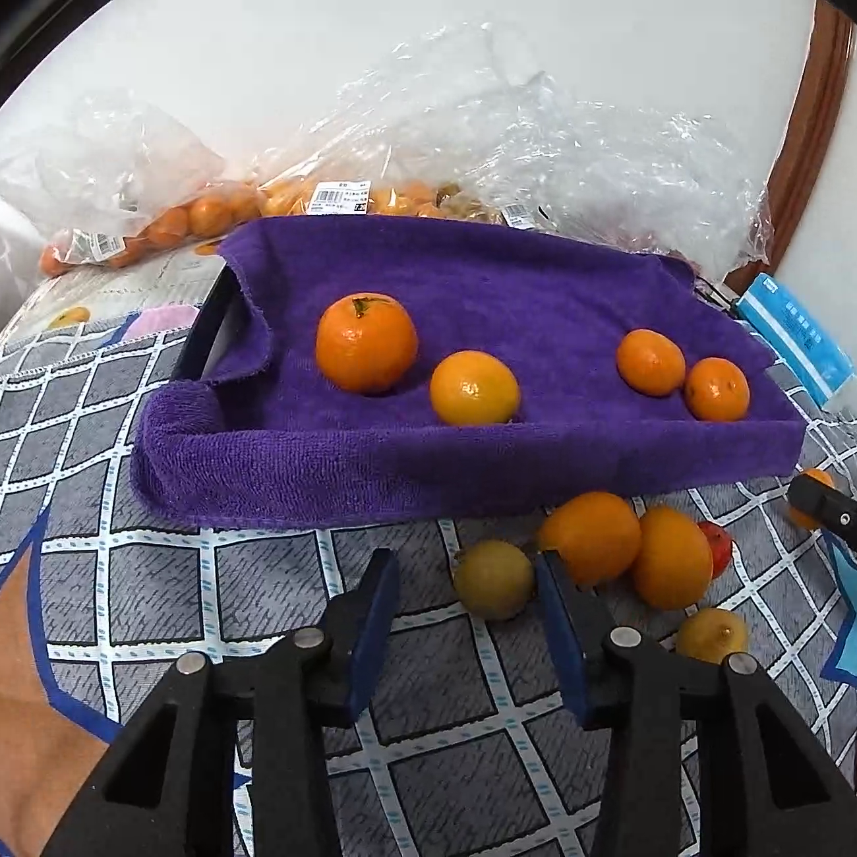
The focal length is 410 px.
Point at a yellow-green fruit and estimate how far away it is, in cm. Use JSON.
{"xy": [494, 578], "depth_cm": 10.7}
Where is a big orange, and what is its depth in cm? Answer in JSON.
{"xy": [366, 334], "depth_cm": 14.4}
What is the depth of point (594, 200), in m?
0.302
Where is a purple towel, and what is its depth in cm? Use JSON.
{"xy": [252, 444], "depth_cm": 10.0}
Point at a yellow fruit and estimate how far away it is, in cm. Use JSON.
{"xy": [710, 635], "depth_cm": 10.8}
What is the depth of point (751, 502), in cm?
18.2
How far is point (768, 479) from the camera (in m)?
0.199
